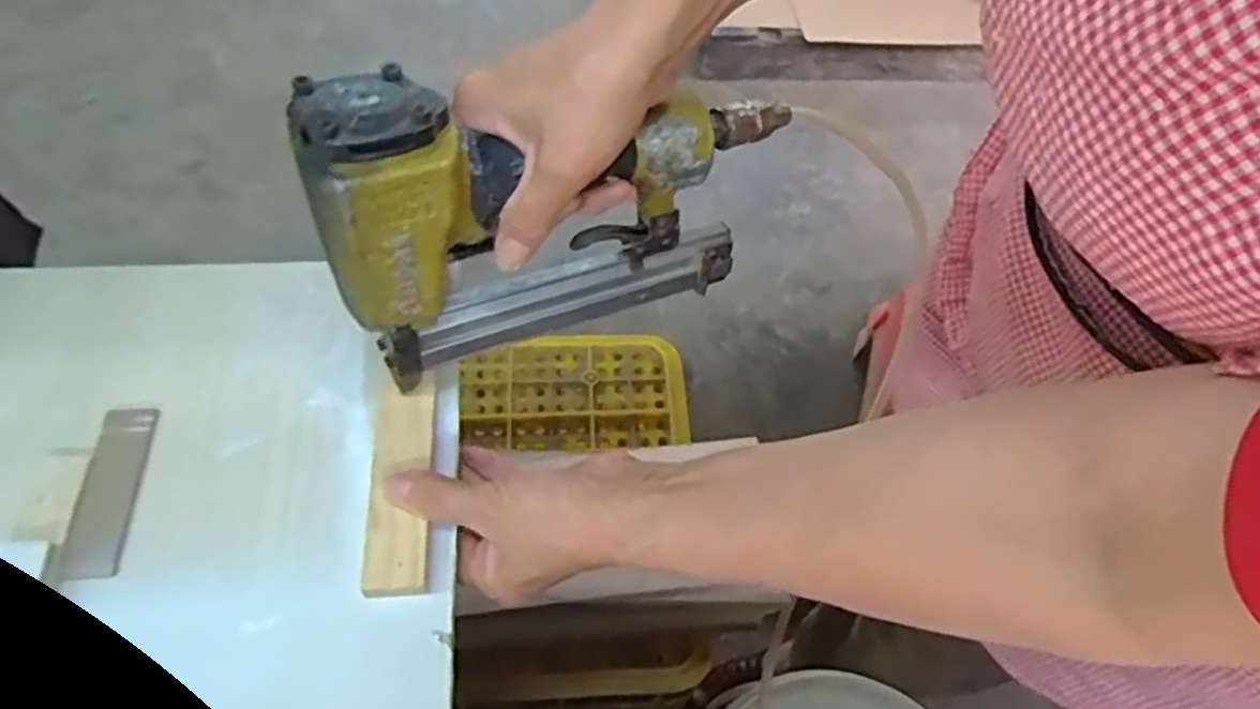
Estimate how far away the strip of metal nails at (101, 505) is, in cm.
40.3
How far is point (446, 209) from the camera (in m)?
0.36
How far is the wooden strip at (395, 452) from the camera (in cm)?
41.0
